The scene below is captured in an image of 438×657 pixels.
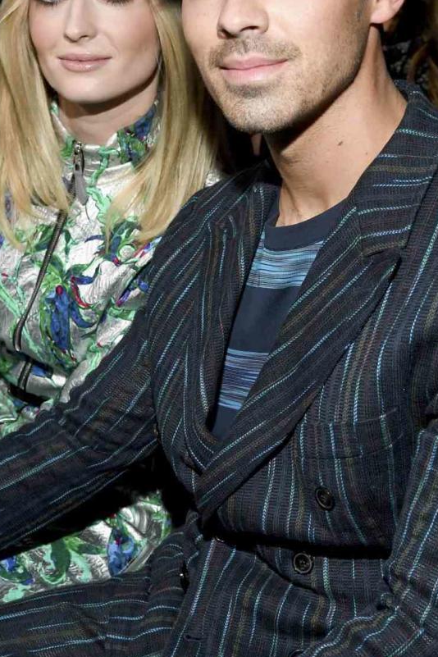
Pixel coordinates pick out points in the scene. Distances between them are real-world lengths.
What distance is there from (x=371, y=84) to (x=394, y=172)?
6.0 inches

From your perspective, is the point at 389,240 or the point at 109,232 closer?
the point at 389,240

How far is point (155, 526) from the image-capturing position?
196 centimetres

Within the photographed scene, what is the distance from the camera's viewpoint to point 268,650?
1.45 m

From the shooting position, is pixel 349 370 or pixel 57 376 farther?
pixel 57 376

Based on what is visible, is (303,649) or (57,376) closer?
(303,649)

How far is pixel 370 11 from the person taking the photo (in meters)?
1.56

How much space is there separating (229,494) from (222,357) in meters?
0.18

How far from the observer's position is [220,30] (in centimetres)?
154

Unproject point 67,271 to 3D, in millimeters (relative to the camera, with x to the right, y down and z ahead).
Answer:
(-232, -88, 2007)

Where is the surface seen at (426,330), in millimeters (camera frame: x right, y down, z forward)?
(208, 2, 1334)

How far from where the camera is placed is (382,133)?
60.4 inches

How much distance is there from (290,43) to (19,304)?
2.38ft

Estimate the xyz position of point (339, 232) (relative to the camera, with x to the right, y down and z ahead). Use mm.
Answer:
(132, -106, 1455)

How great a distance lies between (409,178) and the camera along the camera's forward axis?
143 cm

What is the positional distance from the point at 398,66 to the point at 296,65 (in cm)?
156

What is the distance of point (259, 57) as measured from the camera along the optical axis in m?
1.51

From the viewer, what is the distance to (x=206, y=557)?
1565 mm

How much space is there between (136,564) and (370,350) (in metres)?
0.70

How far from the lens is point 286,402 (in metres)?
1.42

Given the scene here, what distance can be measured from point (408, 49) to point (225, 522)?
180 cm
